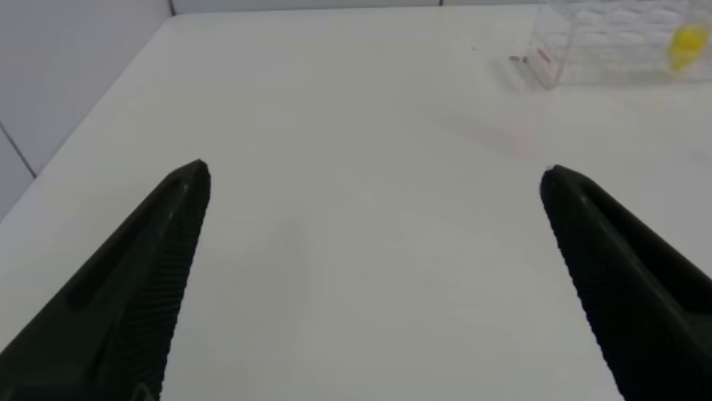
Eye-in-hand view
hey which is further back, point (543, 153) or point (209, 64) point (209, 64)
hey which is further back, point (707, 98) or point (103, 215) point (707, 98)
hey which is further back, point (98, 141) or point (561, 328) point (98, 141)
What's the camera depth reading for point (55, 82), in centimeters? 37.4
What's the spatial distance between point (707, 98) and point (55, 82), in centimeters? 61.1
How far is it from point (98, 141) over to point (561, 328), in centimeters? 40.3
